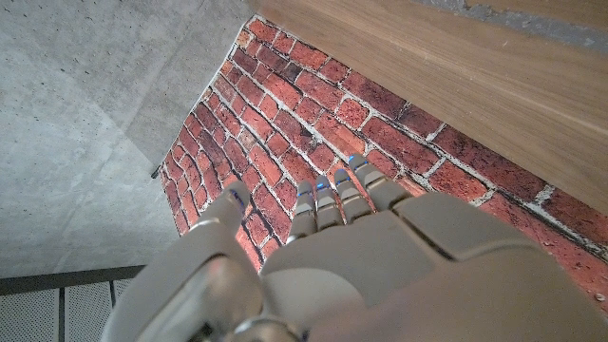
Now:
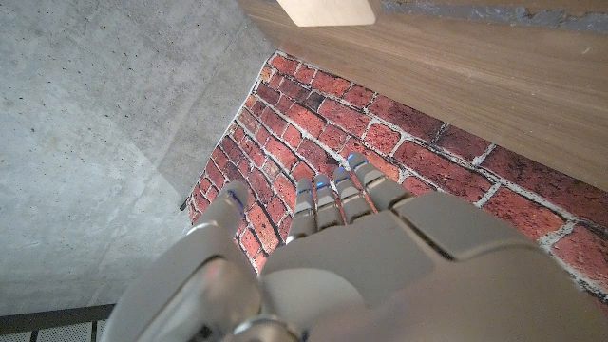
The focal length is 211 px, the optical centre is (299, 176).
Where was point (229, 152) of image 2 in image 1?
[203, 120]
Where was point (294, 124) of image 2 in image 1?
[270, 95]
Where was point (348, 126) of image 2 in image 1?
[322, 100]
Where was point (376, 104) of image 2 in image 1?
[350, 79]
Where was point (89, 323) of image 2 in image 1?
[56, 290]
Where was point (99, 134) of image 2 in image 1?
[54, 90]
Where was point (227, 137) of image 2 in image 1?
[201, 104]
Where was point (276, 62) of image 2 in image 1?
[255, 27]
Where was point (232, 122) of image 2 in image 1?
[206, 88]
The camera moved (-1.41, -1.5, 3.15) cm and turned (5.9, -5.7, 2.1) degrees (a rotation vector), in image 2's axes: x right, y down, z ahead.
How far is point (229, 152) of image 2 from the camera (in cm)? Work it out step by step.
Match in image 1: (203, 120)
Lens distortion: small
Without the rotation = (203, 120) rotated by (-5.9, 5.7, -2.1) degrees = (228, 147)
Parallax in y = 147 - 152 = -5 px, too small to triangulate
Estimated depth: about 96.8 cm
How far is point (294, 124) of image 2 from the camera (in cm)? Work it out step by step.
Match in image 1: (270, 95)
Lens distortion: small, but non-square pixels can throw off triangulation
Estimated depth: about 76.6 cm
